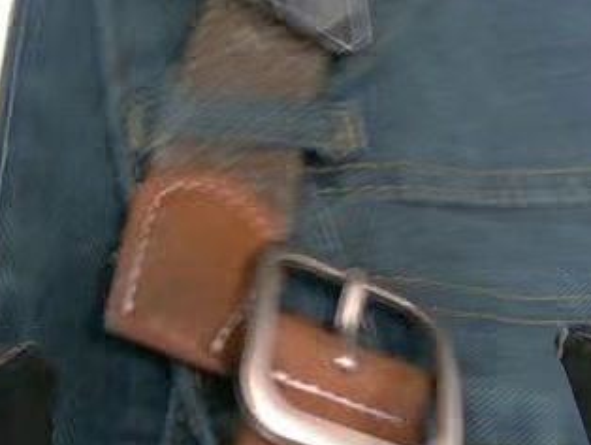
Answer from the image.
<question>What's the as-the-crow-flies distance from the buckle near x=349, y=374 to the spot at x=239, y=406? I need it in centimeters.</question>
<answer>1.9</answer>
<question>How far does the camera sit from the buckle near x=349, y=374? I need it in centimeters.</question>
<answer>12.2</answer>
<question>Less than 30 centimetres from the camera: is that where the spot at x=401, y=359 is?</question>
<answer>Yes.</answer>
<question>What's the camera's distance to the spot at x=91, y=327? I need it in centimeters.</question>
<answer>12.8</answer>
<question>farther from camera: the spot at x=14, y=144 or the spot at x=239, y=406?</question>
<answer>spot at x=14, y=144</answer>
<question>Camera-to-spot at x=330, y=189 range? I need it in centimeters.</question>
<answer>15.9</answer>
